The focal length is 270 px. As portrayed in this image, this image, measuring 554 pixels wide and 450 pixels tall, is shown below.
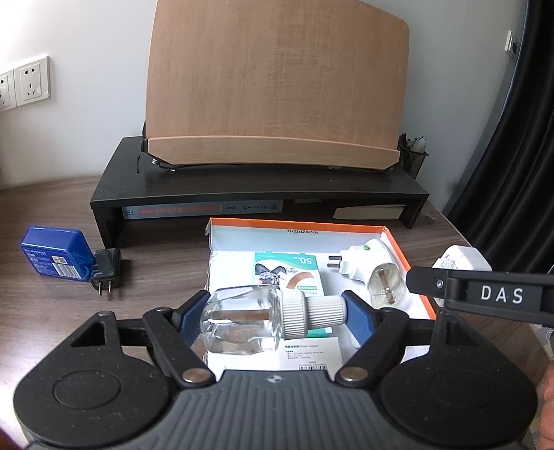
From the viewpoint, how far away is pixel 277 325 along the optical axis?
11.1 centimetres

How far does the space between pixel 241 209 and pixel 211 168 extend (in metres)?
0.080

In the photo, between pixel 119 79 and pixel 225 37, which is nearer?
pixel 225 37

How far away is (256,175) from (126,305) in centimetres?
21.8

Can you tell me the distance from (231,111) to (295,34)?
14.1 centimetres

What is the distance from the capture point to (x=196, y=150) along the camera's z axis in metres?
0.311

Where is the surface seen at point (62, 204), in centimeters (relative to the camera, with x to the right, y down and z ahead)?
(-35.7, -3.7, 34.0)

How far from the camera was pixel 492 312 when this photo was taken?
0.248ft

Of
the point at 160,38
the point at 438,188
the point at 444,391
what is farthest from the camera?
the point at 438,188

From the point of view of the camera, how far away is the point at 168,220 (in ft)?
1.166

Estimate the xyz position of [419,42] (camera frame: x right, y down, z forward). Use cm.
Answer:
(31.2, -40.4, 42.1)

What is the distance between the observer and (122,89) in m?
0.353

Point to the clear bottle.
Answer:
(241, 321)

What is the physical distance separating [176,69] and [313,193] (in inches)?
9.27

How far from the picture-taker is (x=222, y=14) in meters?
0.254

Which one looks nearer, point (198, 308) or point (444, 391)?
point (444, 391)

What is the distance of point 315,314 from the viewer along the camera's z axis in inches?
4.71

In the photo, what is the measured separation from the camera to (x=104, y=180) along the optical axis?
0.278m
